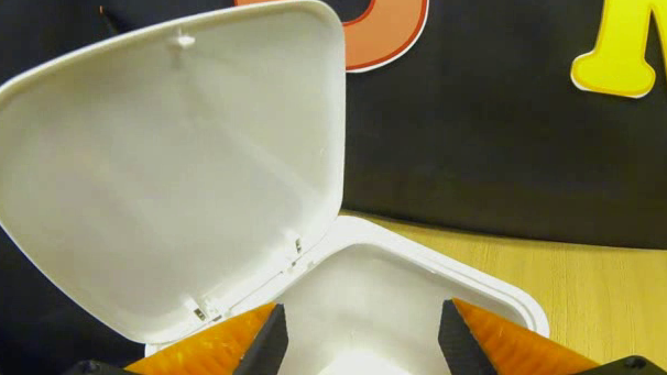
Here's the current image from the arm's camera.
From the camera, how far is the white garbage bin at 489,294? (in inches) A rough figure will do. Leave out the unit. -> 8
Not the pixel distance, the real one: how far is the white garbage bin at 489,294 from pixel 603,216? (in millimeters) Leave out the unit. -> 385
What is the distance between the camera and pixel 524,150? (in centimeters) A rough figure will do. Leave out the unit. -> 39
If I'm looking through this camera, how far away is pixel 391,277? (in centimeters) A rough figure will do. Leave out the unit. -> 25
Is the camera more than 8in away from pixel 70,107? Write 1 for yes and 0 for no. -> 0
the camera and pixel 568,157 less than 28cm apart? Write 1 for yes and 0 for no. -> 0
